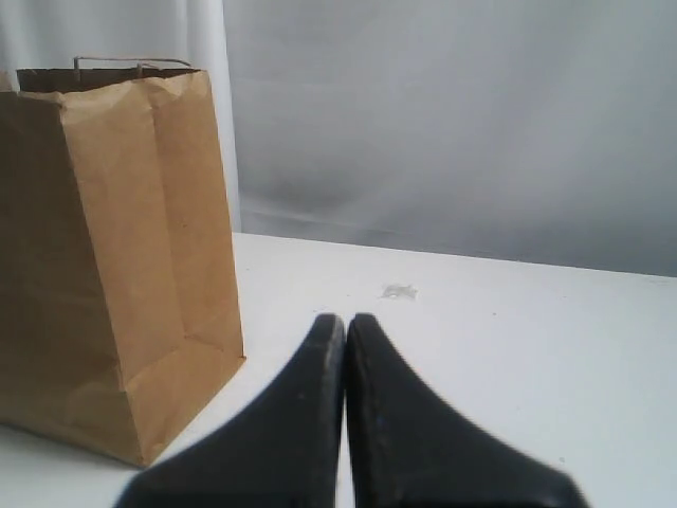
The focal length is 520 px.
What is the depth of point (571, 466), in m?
0.376
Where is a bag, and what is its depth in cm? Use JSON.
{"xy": [117, 255], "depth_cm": 34.2}
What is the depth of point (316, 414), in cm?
7.4
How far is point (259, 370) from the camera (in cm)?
49.4
